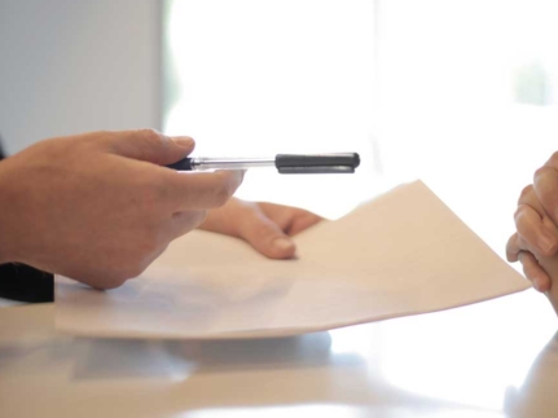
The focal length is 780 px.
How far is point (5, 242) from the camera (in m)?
0.485
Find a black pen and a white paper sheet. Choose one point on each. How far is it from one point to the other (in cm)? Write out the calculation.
Black pen: at (277, 162), depth ~ 52.2 cm
White paper sheet: at (304, 286), depth ~ 51.0 cm
Offset across the image ~ 8.3 cm
Depth offset = 52.2 - 51.0 = 1.2 cm
Straight-line distance = sqrt(offset across the image**2 + depth offset**2) = sqrt(8.3**2 + 1.2**2) = 8.4 cm
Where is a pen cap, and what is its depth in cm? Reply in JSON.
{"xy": [317, 163], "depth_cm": 52.6}
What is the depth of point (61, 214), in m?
0.483
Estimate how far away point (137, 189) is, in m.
0.482
